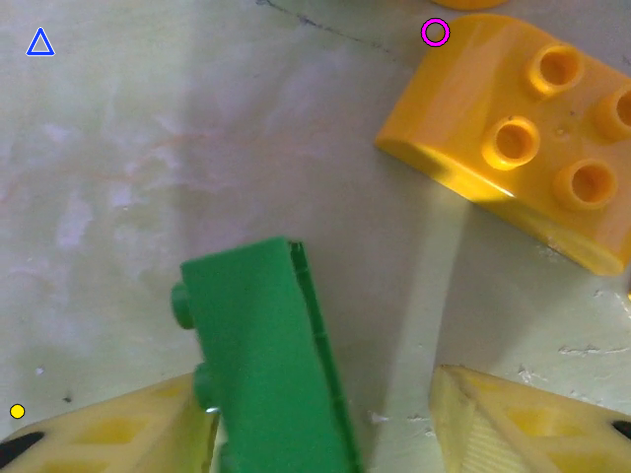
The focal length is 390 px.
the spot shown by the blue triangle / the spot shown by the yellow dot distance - 9.7 centimeters
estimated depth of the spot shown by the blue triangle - 10.0 centimeters
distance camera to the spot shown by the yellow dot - 9.9 centimeters
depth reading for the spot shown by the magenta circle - 9.5 centimeters
